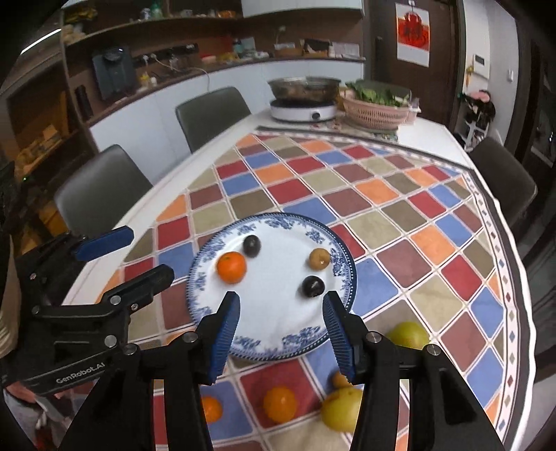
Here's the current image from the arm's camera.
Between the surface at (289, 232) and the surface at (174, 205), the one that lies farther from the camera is the surface at (174, 205).
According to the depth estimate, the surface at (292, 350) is 200 mm from the camera.
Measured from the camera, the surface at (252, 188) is 415 mm away.
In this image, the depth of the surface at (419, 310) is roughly 221 mm.
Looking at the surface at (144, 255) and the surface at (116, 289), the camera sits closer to the surface at (116, 289).
